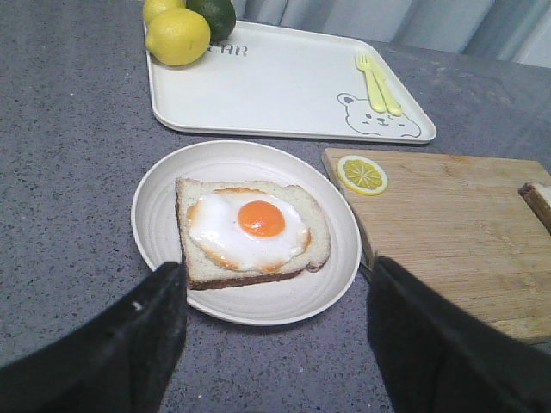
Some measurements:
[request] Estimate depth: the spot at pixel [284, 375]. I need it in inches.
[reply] 11.8 in.
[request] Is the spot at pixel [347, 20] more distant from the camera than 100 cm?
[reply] No.
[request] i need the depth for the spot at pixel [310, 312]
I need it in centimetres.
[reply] The camera is 31.2 cm from the spot at pixel [310, 312].
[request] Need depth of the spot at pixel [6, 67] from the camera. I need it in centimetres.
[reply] Somewhere near 44.5 cm.
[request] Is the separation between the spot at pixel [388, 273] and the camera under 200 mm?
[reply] Yes.
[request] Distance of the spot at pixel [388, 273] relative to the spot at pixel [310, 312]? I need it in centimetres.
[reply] Best guess: 22.3 cm.
